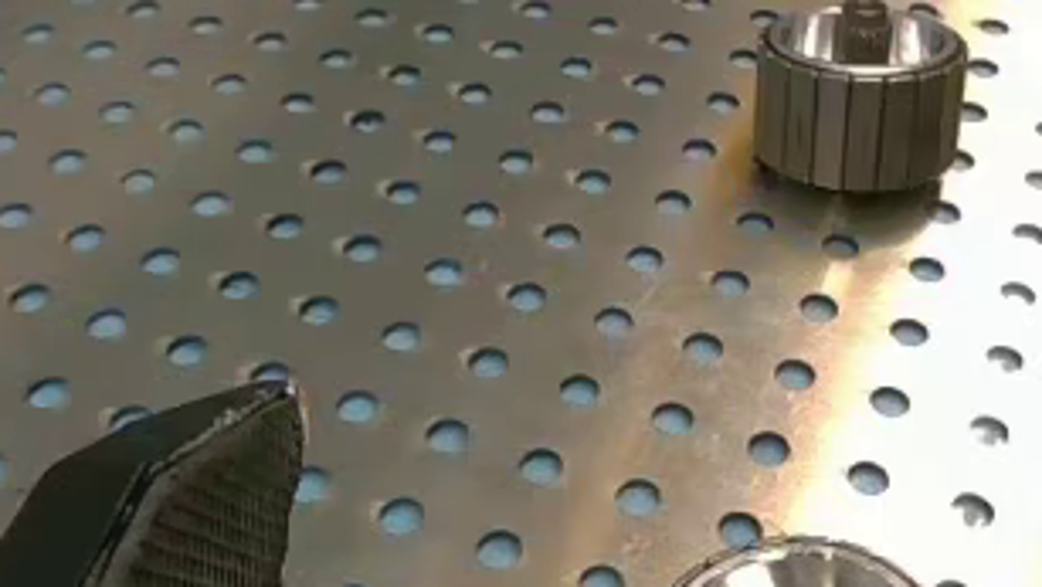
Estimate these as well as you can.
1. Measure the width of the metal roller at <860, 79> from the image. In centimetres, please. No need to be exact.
4 cm.
